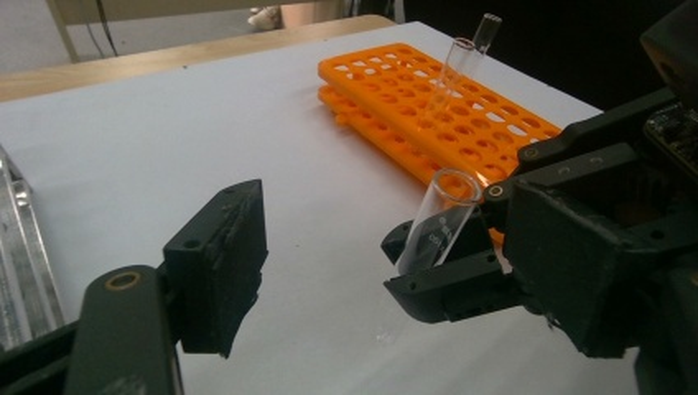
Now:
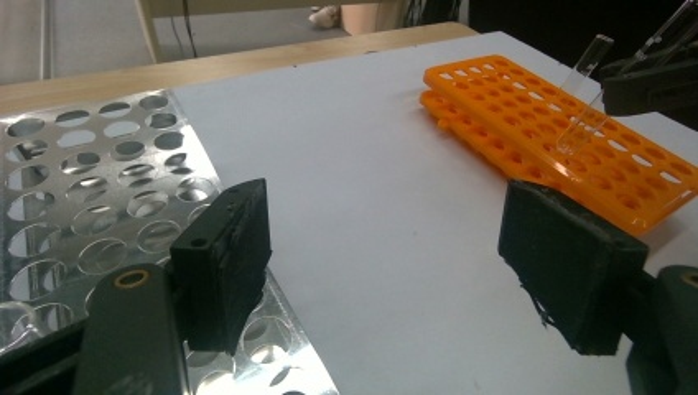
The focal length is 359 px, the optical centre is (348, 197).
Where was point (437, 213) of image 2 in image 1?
[326, 220]
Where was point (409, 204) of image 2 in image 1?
[295, 213]
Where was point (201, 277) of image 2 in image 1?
on the gripper
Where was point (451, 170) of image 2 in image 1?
[349, 170]
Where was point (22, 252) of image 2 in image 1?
out of view
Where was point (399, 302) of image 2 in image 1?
[267, 331]
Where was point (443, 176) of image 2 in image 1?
[339, 178]
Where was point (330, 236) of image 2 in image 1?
hidden
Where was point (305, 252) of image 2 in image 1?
hidden
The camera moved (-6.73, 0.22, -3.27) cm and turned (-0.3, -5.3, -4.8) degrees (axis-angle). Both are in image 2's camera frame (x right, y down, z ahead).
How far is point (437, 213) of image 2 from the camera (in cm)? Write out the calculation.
Match in image 1: (326, 220)
Lens distortion: small
Corrected for the turn = (326, 220) rotated by (0.3, 5.3, 4.8) degrees = (357, 218)
Shift in x = 357 − 437 = -80 px
Pixels from centre = 357 − 348 = 9 px
Depth = (focal length × move right − pixels from centre × move ahead) / shift = (359 × (-6.73) − 9 × (-3.27)) / (-80) = (-2416.07 − (-29.43)) / (-80) = -2386.64 / (-80) = 29.8 cm
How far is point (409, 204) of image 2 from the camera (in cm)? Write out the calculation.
Match in image 1: (295, 213)
Lens distortion: small
Corrected for the turn = (295, 213) rotated by (0.3, 5.3, 4.8) degrees = (327, 208)
Shift in x = 327 − 409 = -82 px
Pixels from centre = 327 − 348 = -21 px
Depth = (focal length × move right − pixels from centre × move ahead) / shift = (359 × (-6.73) − (-21) × (-3.27)) / (-82) = (-2416.07 − 68.67) / (-82) = -2484.74 / (-82) = 30.3 cm
